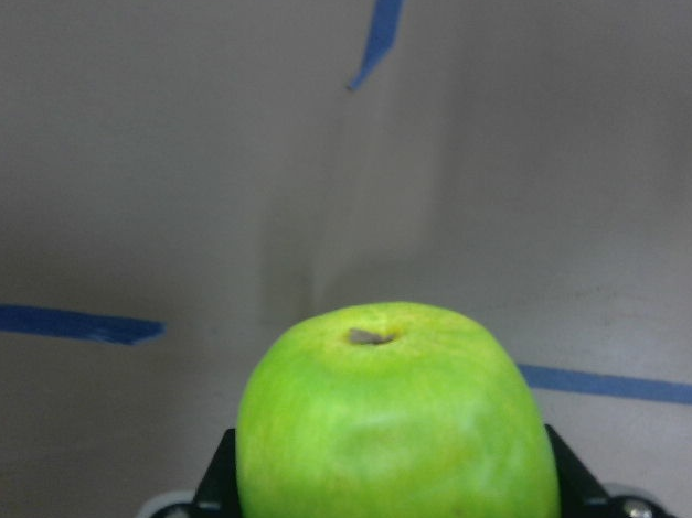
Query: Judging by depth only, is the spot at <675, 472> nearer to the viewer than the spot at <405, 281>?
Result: No.
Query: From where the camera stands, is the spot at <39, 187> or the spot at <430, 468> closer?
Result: The spot at <430, 468>.
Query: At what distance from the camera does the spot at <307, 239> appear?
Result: About 19.8cm.
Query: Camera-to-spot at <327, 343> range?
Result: About 17.2cm.
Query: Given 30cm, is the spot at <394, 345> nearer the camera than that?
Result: Yes.
